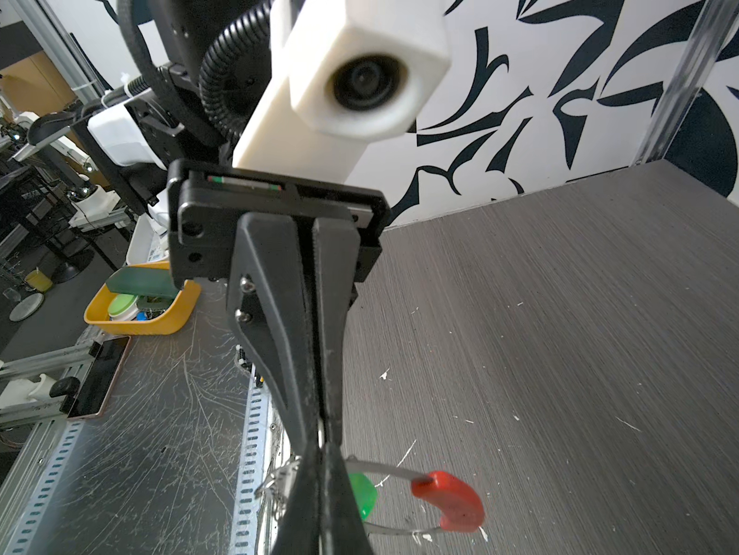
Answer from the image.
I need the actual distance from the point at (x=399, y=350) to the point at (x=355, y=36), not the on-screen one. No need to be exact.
My estimate is 0.48 m.
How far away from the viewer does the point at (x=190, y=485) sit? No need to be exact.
Its depth is about 0.42 m.
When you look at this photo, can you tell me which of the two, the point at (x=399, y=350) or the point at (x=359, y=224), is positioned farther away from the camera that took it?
That's the point at (x=399, y=350).
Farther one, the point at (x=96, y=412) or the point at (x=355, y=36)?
Looks like the point at (x=96, y=412).
